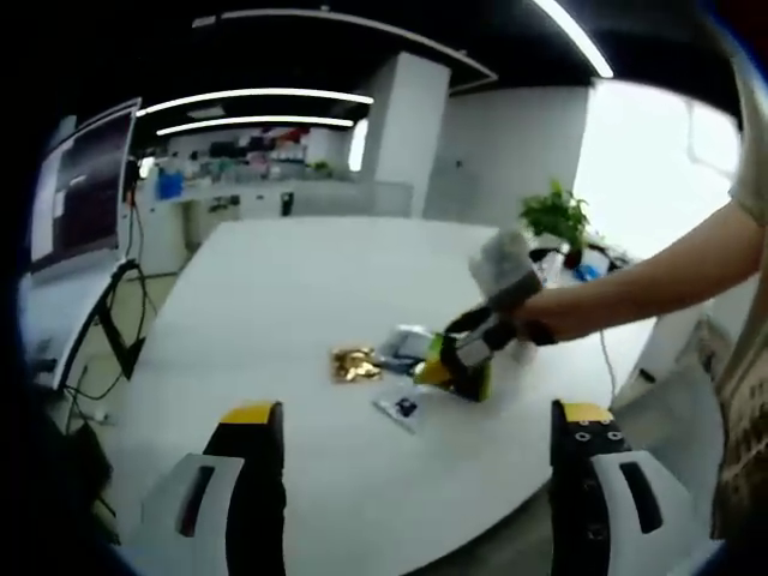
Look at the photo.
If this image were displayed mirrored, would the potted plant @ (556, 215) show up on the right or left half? left
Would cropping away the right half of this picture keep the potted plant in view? no
